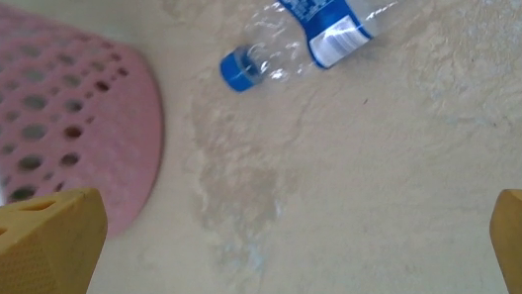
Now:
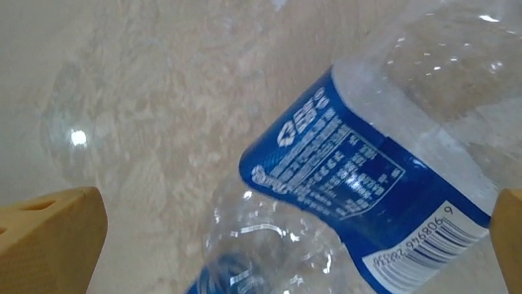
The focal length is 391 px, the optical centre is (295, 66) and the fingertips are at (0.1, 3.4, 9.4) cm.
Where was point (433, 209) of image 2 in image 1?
[342, 16]
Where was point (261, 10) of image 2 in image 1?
out of view
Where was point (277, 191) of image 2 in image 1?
[284, 1]
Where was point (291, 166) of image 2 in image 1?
out of view
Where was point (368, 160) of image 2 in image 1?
out of view
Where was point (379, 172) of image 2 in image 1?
out of view
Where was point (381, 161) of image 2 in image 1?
out of view
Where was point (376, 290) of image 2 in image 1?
[314, 59]
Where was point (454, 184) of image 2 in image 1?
[352, 8]
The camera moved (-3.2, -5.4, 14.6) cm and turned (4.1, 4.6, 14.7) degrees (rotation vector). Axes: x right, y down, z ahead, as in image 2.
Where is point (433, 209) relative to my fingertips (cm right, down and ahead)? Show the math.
Same point in image 1: (342, 16)
Lens distortion: small
Without the rotation = (342, 16) rotated by (-4.1, -4.6, -14.7) degrees = (300, 38)
Parallax in y = 38 - 209 = -171 px
Pixels from centre = 38 - 66 = -28 px
Depth = (focal length · move down - pixels from centre · move ahead) / parallax = (391 · (-5.4) - (-28) · 14.6) / (-171) = (-2111.4 - (-408.8)) / (-171) = -1702.6 / (-171) = 10.0 cm
Right of the camera = (x - centre x) · depth / focal length = (433 - 295) · 10.0 / 391 = 3.5 cm
Down from the camera = (y - centre y) · depth / focal length = (209 - 66) · 10.0 / 391 = 3.7 cm
From the fingertips = (right, down, depth) - fingertips = (3.5, 3.7, 10.0) - (0.1, 3.4, 9.4) = (3.4, 0.3, 0.6) cm
Between the fingers? maybe
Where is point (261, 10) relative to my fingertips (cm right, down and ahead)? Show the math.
Same point in image 1: out of view, so can't triangulate
Estimated depth ≈ 16.9 cm
Right of the camera = (x - centre x) · depth / focal length = (261 - 295) · 16.9 / 391 = -1.5 cm
Down from the camera = (y - centre y) · depth / focal length = (10 - 66) · 16.9 / 391 = -2.4 cm
From the fingertips = (right, down, depth) - fingertips = (-1.5, -2.4, 16.9) - (0.1, 3.4, 9.4) = (-1.6, -5.8, 7.5) cm
Between the fingers? no
